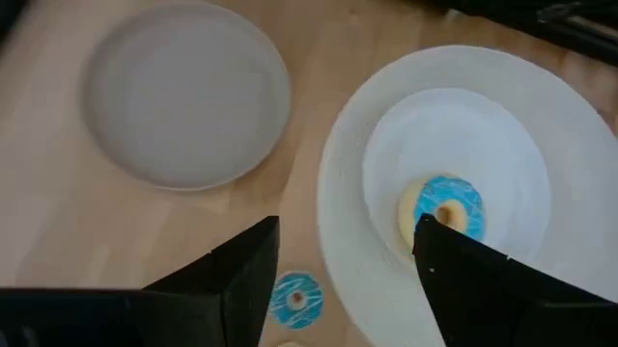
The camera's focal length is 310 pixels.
measured fingertip distance to the blue donut at (x=296, y=283):
7.2 inches.
the white plate at (x=187, y=87) ahead of fingertips along the gripper's pointing direction:
8.8 inches.
Vertical TCP aim correction toward the white plate at (x=187, y=87) (wrist cam):
Up.
gripper lateral delta to the white plate at (x=187, y=87):
Left: 5.3 inches.
